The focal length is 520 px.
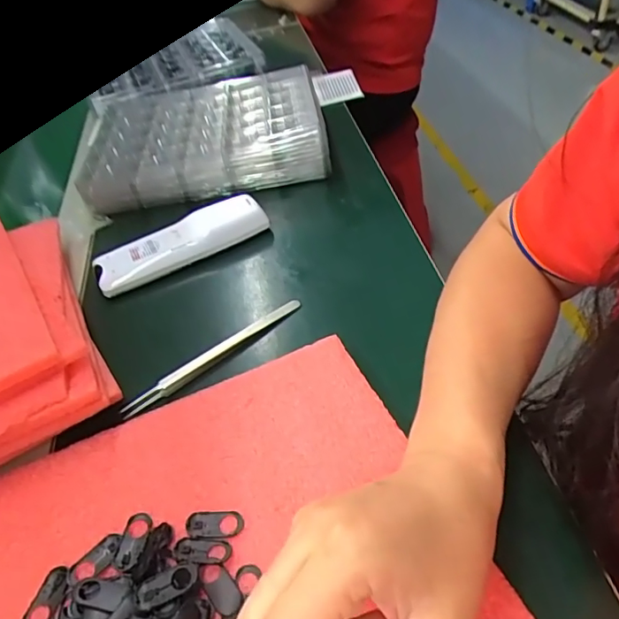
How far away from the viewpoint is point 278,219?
0.536 metres

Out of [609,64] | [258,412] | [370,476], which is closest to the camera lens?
[370,476]

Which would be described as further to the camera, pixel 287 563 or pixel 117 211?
pixel 117 211

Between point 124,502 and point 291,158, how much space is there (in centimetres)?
35.0

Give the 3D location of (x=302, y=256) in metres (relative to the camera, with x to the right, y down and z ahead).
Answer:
(-0.006, -0.047, 0.457)

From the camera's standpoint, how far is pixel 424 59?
44.54 inches

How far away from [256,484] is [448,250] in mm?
1372

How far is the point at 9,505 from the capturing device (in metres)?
0.312

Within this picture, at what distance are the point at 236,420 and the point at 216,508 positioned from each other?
59 millimetres

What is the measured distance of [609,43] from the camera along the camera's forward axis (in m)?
2.271

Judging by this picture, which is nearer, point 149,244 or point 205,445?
point 205,445

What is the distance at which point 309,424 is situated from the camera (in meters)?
0.328

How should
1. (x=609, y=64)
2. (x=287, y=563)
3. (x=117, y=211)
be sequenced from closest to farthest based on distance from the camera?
(x=287, y=563) → (x=117, y=211) → (x=609, y=64)

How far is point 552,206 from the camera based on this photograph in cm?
29.7

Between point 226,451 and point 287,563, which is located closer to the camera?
point 287,563

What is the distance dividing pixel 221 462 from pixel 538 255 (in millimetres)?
232

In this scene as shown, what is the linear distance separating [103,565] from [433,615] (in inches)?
7.19

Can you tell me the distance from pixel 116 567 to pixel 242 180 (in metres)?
0.373

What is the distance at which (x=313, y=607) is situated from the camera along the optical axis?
0.583ft

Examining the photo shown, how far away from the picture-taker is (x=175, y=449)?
12.89 inches

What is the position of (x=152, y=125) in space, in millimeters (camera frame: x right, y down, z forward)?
(-187, -220, 620)

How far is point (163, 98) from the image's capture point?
680 mm

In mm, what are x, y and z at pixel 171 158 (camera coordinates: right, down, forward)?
(-142, -155, 534)
